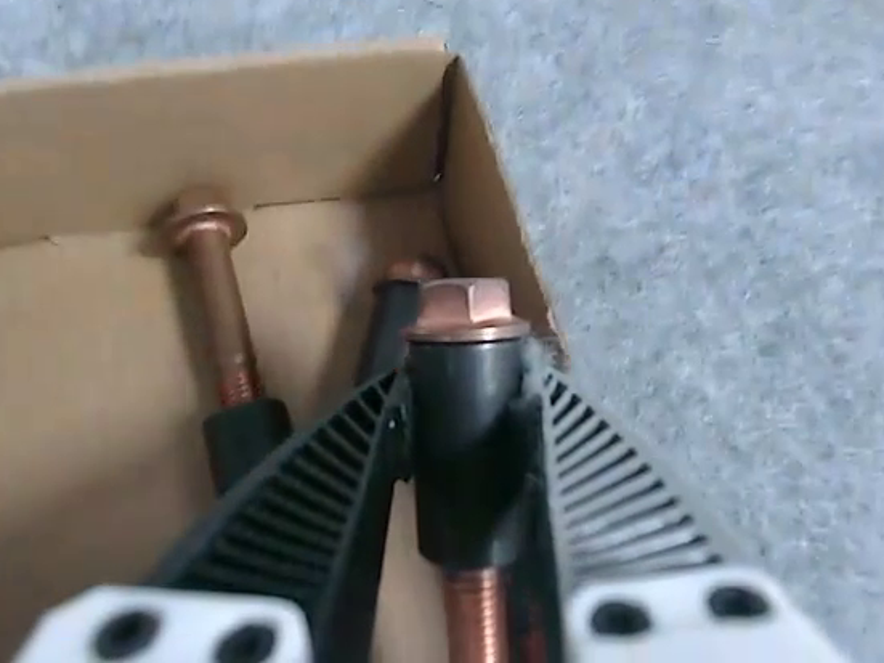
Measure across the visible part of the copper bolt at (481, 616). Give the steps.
Actual span ≈ 1.0 cm
Endpoints: (446, 619), (504, 615)
Span in pixels = √((504 − 446)² + (619 − 615)²) = 58 px
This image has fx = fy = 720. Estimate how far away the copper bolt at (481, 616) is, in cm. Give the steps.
Depth = focal length × actual span / span in pixels = 720 × 1.0 / 58 = 12.4 cm
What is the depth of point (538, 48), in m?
0.259
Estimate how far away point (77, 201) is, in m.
0.187
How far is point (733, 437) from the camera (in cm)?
18.8
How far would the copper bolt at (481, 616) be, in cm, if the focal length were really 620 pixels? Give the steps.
Depth = focal length × actual span / span in pixels = 620 × 1.0 / 58 = 10.7 cm
